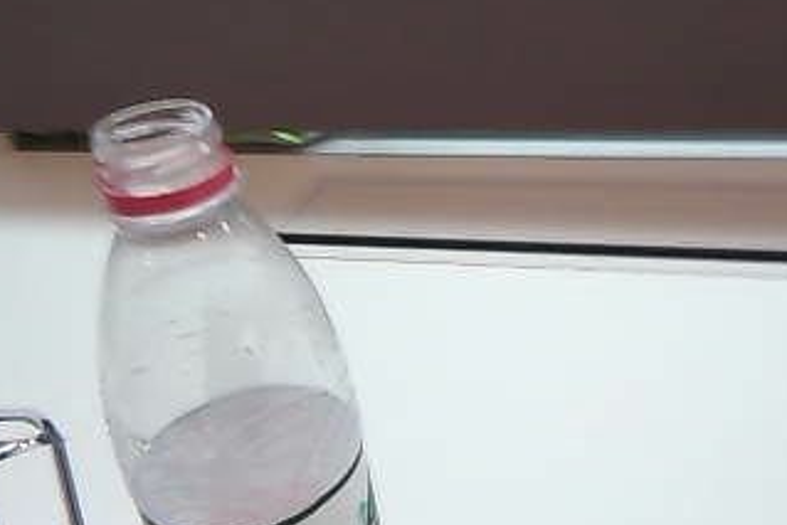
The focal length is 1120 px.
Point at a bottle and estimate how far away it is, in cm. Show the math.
Position in the image: (230, 412)
Edge pixels: (120, 457), (349, 387)
Size in the image = sqrt((349 - 120)**2 + (457 - 387)**2) = 239 px
Real size ~ 5.9 cm
Distance from the camera = focal length * real size / size in the image = 1120 * 5.9 / 239 = 27.6 cm
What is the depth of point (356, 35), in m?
0.774
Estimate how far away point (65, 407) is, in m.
0.572
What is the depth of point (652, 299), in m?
0.597
